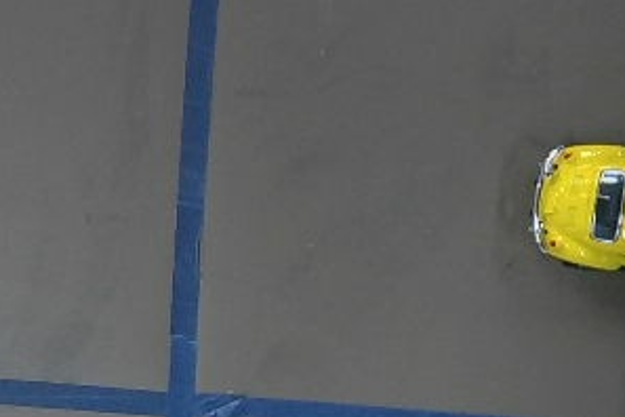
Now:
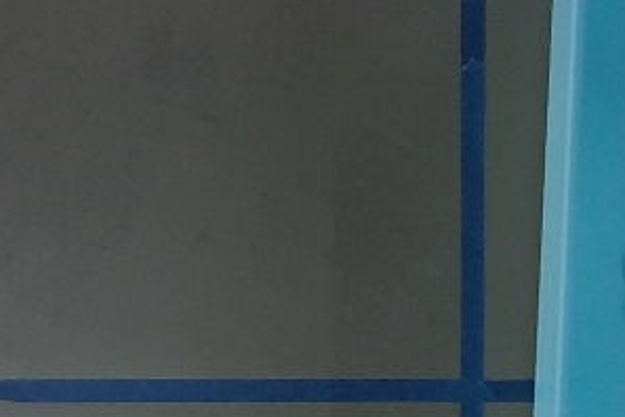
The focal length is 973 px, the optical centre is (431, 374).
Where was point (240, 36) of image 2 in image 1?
[582, 66]
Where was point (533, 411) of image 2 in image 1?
out of view
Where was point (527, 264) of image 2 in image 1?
out of view
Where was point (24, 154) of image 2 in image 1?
[338, 161]
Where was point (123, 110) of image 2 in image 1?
[449, 127]
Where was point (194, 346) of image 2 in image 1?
[482, 380]
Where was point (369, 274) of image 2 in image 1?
out of view
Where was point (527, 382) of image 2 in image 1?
out of view
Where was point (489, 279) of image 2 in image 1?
out of view
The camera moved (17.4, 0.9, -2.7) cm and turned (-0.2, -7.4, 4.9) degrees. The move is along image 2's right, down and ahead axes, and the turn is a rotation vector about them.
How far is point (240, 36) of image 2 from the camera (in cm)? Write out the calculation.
Same point in image 1: (582, 66)
Lens distortion: small
With the camera's turn undone = (582, 66) rotated by (0.2, 7.4, -4.9) degrees = (686, 36)
Shift in x = 686 - 240 = 446 px
Pixels from centre = 686 - 431 = 255 px
Depth = (focal length × move right - pixels from centre × move ahead) / shift = (973 × 17.4 - 255 × (-2.7)) / 446 = (16930.2 - (-688.5)) / 446 = 17618.7 / 446 = 39.5 cm
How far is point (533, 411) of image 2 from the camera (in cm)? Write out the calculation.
Same point in image 1: out of view, so can't triangulate
Depth by eye ≈ 42.9 cm
